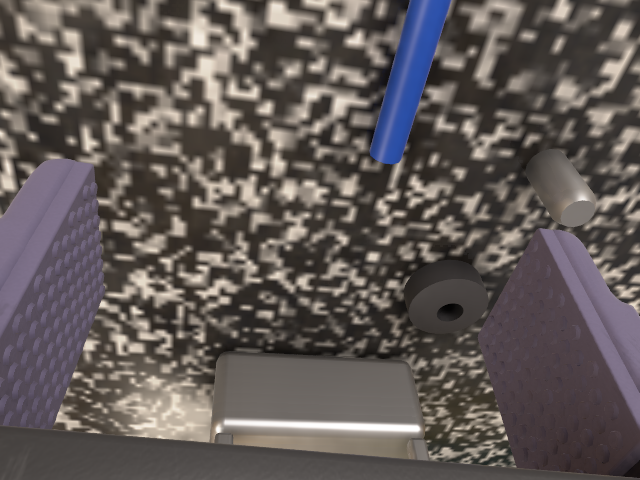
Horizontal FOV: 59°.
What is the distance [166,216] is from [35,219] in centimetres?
12.8

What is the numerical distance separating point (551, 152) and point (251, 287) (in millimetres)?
136

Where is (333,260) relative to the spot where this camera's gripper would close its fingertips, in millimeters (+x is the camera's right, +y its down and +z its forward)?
(8, 4, 114)

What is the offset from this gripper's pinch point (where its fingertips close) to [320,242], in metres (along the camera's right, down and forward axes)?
(0.002, -0.004, 0.107)

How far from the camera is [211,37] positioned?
0.178 metres

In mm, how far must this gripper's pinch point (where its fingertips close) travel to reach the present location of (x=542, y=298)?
51

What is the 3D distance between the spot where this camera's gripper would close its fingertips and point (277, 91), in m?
0.083

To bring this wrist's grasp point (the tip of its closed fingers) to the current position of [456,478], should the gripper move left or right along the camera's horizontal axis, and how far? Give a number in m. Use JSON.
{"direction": "right", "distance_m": 0.018}

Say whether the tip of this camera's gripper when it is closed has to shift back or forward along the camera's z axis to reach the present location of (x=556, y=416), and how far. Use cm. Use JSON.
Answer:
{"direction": "back", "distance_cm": 2.2}

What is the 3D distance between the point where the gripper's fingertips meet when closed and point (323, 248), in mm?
109

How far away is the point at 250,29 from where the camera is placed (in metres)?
0.178

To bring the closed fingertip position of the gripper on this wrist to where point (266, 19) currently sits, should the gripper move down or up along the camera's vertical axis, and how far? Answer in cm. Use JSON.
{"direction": "up", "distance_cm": 7.4}

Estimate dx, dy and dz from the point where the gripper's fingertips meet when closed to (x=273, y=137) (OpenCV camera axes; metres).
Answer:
(-0.015, -0.042, 0.072)

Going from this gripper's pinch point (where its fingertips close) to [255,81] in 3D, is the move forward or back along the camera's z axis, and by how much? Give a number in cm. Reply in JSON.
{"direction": "forward", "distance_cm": 5.8}

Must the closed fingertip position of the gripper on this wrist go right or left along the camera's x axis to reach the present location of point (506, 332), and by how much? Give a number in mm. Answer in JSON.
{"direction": "right", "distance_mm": 46}

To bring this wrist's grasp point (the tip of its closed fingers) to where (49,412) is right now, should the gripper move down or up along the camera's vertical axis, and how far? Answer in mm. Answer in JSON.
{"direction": "down", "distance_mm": 27}

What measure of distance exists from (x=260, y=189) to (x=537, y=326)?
0.126 metres

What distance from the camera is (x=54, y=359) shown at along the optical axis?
0.103 meters

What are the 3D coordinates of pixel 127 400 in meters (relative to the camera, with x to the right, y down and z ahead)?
(-0.103, 0.086, 0.301)

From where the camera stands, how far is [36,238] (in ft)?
0.308
